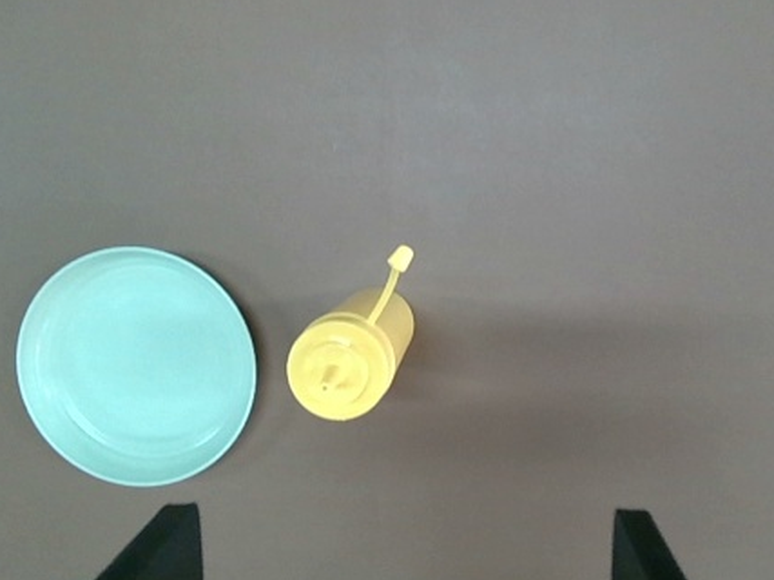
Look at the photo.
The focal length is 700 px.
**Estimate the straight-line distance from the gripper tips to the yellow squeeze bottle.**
approximately 255 mm

